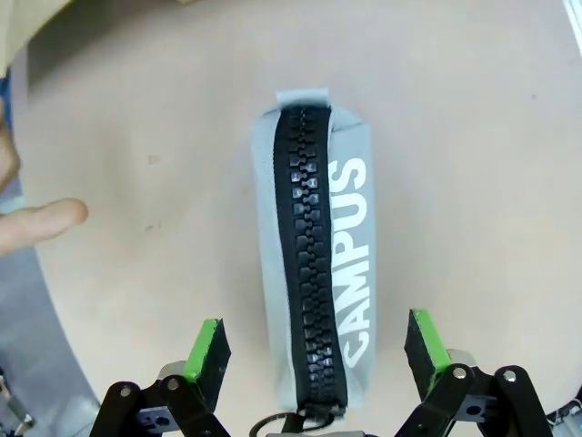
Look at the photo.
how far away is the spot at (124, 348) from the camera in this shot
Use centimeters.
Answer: 29.3
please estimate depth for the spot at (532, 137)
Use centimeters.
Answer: 22.0
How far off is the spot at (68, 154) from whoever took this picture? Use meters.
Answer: 0.265
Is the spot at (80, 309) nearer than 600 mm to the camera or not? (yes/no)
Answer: yes
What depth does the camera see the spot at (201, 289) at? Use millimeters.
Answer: 273
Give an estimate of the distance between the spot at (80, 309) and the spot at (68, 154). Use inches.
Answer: 6.4
